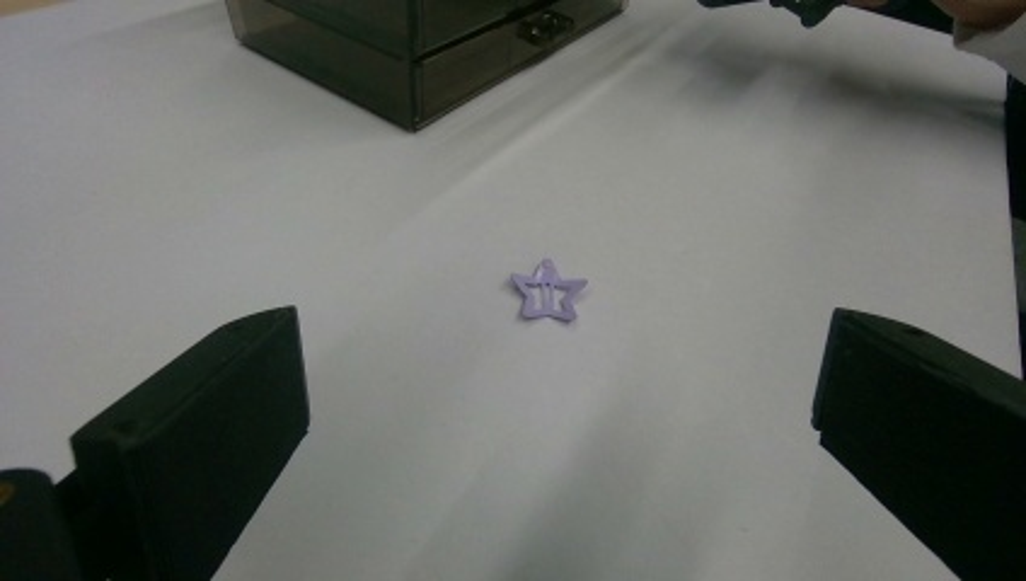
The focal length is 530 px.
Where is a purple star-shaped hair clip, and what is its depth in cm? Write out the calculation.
Location: (548, 296)
Edges: (515, 286), (580, 294)
Size in pixels = √((580 − 515)² + (294 − 286)²) = 65 px
Actual size ≈ 2.5 cm
Depth = focal length × actual size / size in pixels = 530 × 2.5 / 65 = 20.4 cm
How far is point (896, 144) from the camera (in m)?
0.307
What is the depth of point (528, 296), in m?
0.195
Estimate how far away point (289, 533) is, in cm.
13.5
